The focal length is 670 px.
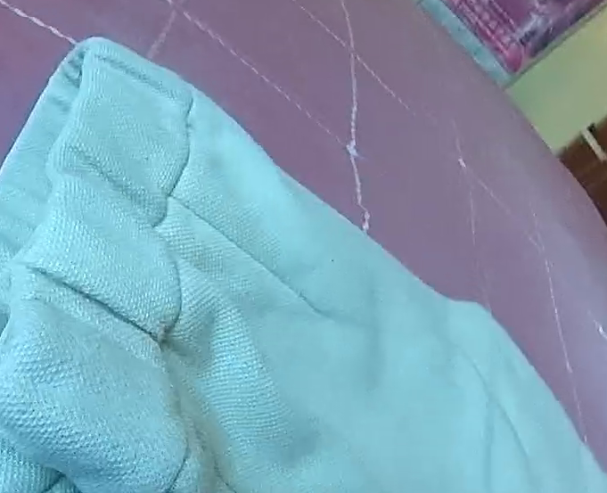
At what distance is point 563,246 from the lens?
0.834 meters

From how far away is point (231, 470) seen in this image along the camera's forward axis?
0.504ft

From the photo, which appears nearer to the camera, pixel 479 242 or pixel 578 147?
pixel 479 242

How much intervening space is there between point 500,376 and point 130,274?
28.4 cm

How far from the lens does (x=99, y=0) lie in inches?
12.88

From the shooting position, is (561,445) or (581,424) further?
(581,424)

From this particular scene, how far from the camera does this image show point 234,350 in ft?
0.553

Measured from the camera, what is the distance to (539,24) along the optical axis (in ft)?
6.428

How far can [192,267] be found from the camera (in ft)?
0.579

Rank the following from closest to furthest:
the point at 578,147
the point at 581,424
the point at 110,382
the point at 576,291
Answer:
the point at 110,382, the point at 581,424, the point at 576,291, the point at 578,147

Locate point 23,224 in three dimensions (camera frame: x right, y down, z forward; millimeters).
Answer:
(-69, -7, 155)

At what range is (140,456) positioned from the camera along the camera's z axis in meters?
0.111

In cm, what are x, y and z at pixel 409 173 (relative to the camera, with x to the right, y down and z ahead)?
(8.3, -5.7, 50.9)

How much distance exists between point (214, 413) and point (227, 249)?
5.6cm

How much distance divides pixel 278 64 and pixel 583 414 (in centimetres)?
38.9

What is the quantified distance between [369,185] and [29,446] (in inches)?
13.81

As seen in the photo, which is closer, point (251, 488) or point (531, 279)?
point (251, 488)

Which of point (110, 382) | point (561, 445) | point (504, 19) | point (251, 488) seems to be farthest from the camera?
point (504, 19)

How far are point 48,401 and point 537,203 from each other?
32.41 inches

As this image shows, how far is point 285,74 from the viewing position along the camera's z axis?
44.3 centimetres

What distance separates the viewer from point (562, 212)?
996 mm

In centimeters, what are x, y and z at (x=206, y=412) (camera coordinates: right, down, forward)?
(-2.3, 4.0, 15.6)

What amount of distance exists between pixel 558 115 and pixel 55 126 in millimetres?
2245
